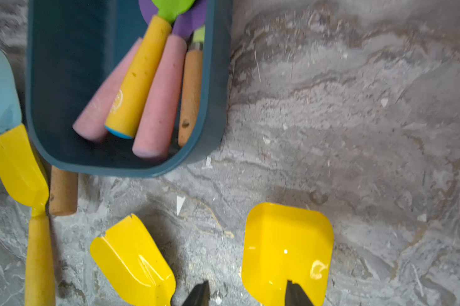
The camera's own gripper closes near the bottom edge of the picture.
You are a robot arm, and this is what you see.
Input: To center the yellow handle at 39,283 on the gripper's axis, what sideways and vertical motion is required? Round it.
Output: left: 23 cm, down: 12 cm
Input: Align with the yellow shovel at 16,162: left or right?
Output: left
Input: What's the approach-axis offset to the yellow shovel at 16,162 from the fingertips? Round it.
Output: 17 cm
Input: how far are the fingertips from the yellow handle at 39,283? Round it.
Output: 28 cm
